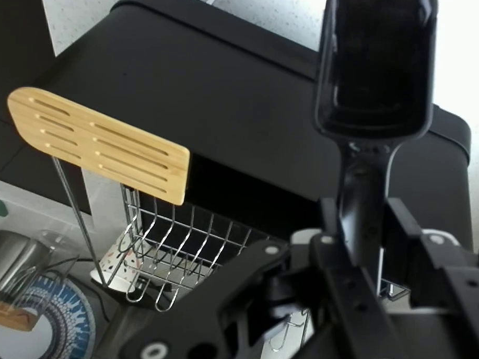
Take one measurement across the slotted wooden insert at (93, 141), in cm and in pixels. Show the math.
Physical size ≈ 11.0 cm
Edge pixels: (8, 106), (186, 179)
Apparent size = √((186 − 8)² + (179 − 106)²) = 192 px
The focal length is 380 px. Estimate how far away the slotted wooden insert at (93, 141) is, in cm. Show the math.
Depth = focal length × physical size / apparent size = 380 × 11.0 / 192 = 21.8 cm
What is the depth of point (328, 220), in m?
0.14
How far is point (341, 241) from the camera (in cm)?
12.7
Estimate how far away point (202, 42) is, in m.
0.27
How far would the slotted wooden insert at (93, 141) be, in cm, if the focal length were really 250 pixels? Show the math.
Depth = focal length × physical size / apparent size = 250 × 11.0 / 192 = 14.3 cm
